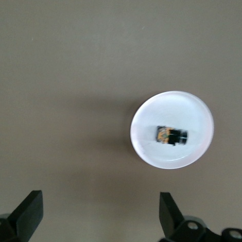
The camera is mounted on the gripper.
From the hand's current position, the orange switch at <172, 136> is to the right.
From where the picture was taken, the orange switch at <172, 136> is about 44.1 centimeters away.
